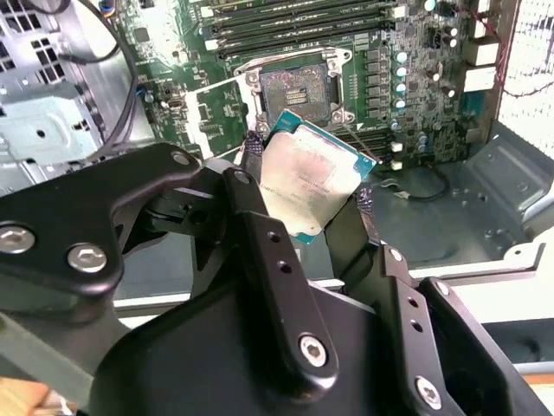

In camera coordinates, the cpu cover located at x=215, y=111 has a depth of 323 mm.
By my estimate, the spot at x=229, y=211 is 99 mm from the camera.
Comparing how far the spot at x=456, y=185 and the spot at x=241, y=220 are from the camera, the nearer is the spot at x=241, y=220.
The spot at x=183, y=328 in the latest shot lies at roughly 61 mm from the camera.
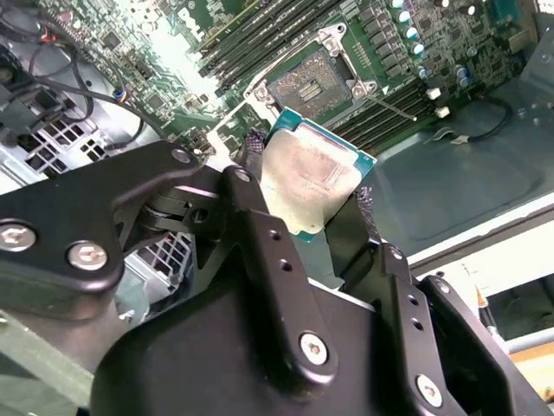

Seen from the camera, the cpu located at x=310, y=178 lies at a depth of 144 mm.
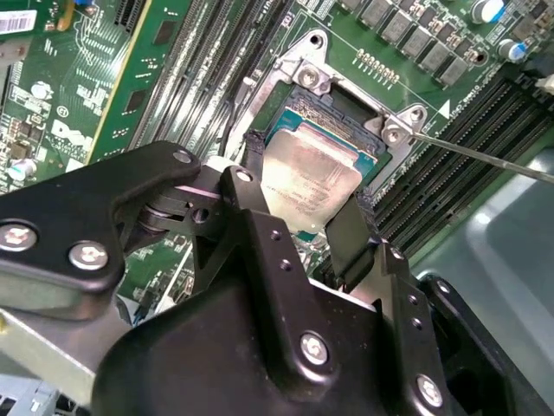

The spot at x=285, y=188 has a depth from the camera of 147 mm.
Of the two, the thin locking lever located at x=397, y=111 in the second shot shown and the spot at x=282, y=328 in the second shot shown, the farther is the thin locking lever located at x=397, y=111 in the second shot shown.
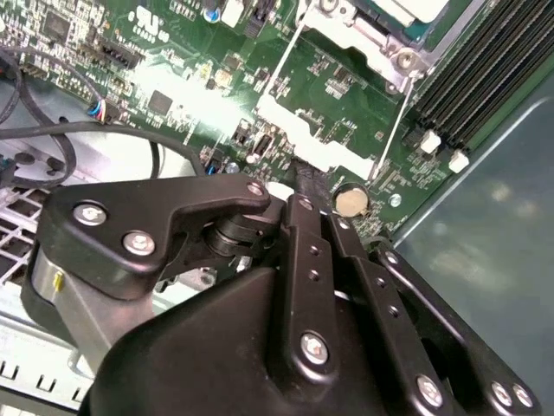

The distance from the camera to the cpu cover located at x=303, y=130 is 144 mm.
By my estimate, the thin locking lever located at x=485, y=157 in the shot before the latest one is 114 mm from the camera.
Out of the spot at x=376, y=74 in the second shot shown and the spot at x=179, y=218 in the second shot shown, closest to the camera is the spot at x=179, y=218 in the second shot shown.
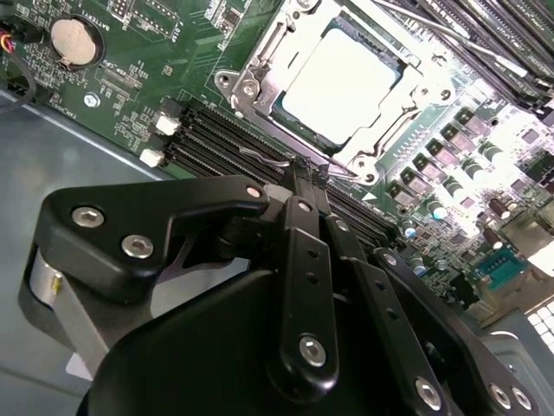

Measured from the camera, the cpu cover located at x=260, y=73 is 162 mm away.
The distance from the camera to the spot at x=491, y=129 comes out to 177 mm.
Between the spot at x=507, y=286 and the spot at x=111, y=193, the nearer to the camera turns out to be the spot at x=111, y=193.
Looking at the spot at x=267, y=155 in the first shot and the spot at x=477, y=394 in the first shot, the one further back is the spot at x=267, y=155 in the first shot.
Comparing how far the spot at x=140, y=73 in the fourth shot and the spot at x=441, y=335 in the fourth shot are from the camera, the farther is the spot at x=140, y=73 in the fourth shot.
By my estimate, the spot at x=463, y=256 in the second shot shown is 212 mm from the camera.
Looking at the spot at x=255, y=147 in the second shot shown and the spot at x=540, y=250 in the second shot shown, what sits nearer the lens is the spot at x=255, y=147 in the second shot shown.
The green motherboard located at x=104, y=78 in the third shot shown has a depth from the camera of 151 mm.
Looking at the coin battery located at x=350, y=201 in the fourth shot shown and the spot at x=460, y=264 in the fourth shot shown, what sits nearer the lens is the spot at x=460, y=264 in the fourth shot shown.
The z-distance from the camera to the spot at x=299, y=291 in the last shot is 76 mm.
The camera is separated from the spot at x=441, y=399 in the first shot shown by 67 mm.
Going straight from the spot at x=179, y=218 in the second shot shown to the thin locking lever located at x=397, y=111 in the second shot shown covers 266 mm.
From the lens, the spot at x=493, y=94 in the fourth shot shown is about 176 mm away.
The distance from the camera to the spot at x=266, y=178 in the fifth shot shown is 195 mm.
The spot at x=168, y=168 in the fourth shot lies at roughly 220 mm from the camera.
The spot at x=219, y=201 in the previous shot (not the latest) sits 99 mm from the camera.
